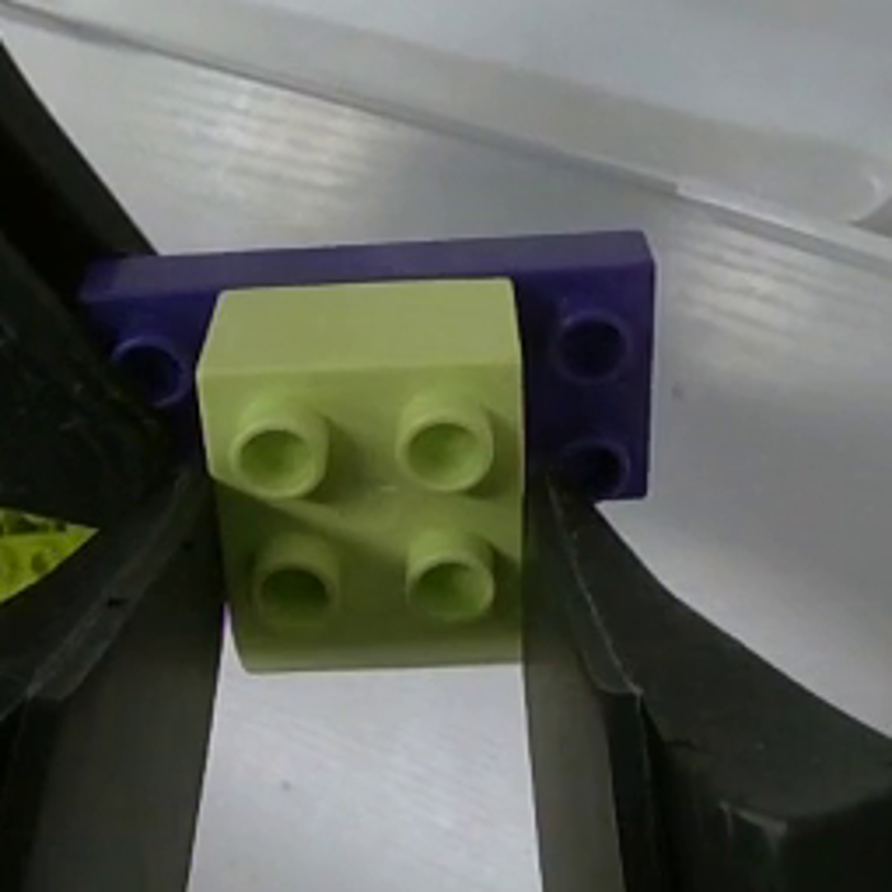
How wide does the yellow-green lego located at (362,404) measure (centimeters)?
=> 3.0 cm
What's the distance from my viewpoint to the yellow-green lego located at (362,404) (centimeters)?
=> 13.4 cm
